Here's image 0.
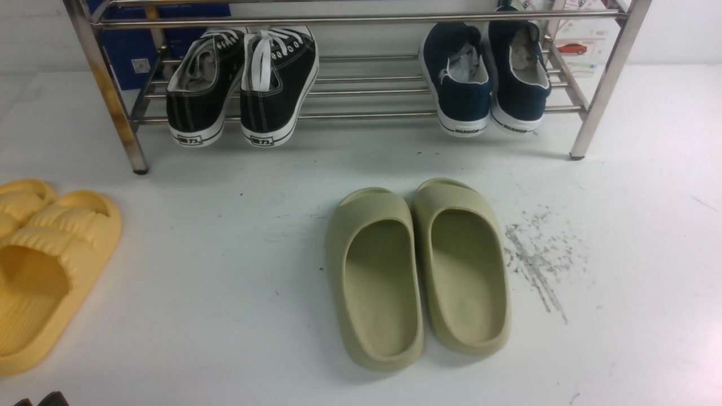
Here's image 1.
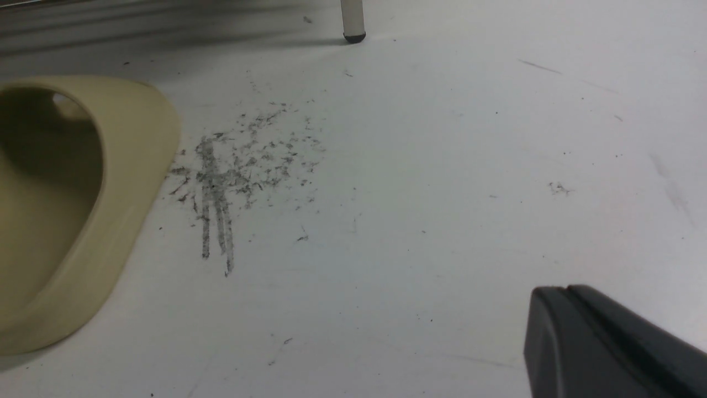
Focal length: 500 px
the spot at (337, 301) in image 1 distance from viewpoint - 273mm
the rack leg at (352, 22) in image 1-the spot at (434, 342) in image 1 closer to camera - The spot at (434, 342) in image 1
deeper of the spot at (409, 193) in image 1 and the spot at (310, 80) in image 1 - The spot at (310, 80) in image 1
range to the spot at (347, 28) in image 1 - 484mm
